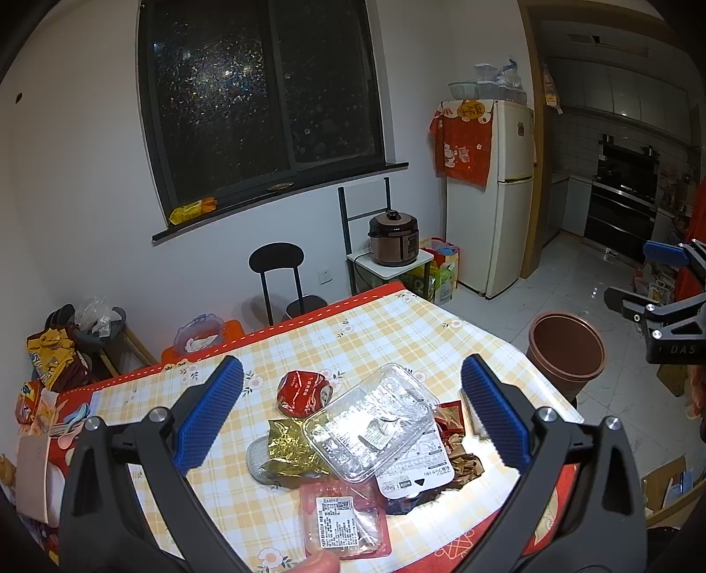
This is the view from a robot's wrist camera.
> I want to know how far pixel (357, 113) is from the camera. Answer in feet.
5.0ft.
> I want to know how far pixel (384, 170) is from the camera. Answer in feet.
5.3ft.
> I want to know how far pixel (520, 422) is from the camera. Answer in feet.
0.2ft.
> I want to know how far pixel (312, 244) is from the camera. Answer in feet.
5.2ft.
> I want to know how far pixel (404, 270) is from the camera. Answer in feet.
4.8ft.
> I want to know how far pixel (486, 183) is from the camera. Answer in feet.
4.8ft.
